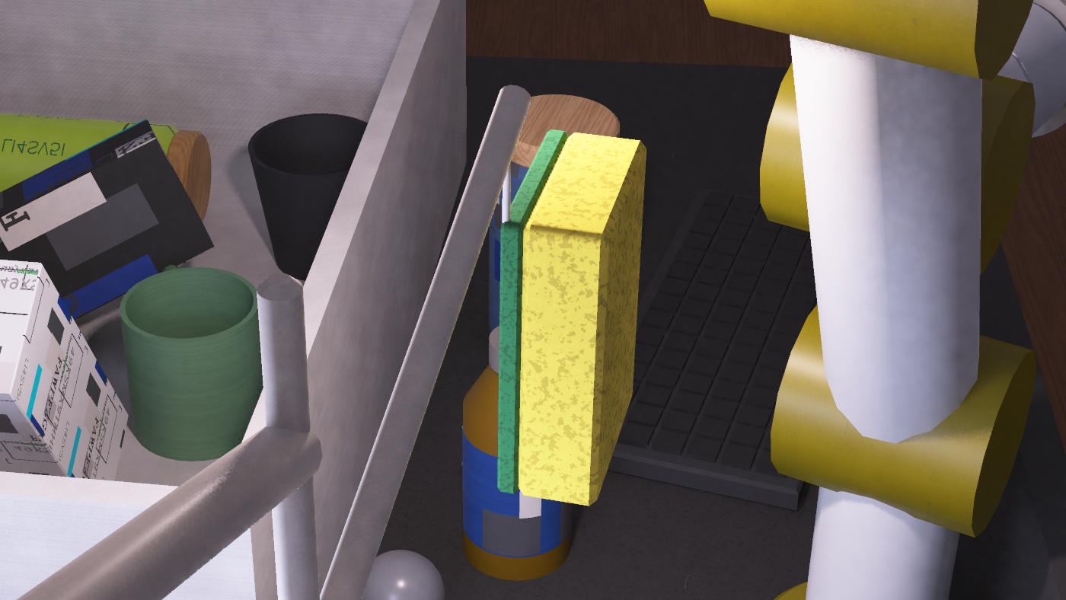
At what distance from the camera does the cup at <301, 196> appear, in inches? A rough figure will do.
46
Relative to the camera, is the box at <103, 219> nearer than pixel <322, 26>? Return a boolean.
true
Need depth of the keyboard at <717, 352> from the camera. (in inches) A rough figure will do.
44
